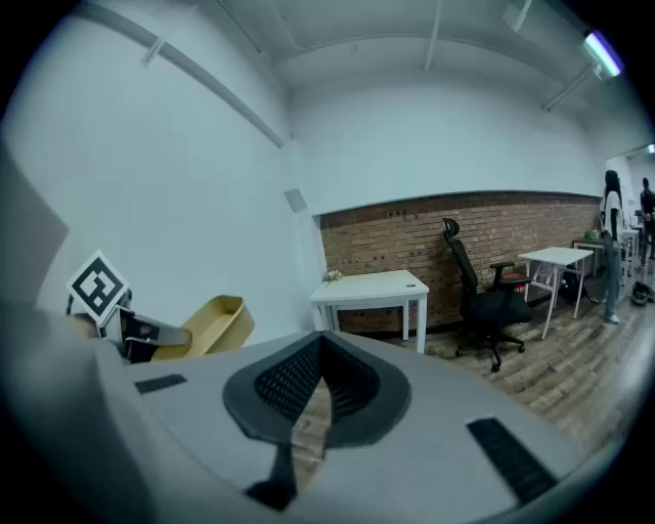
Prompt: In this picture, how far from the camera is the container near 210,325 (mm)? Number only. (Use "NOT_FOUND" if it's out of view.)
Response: 231

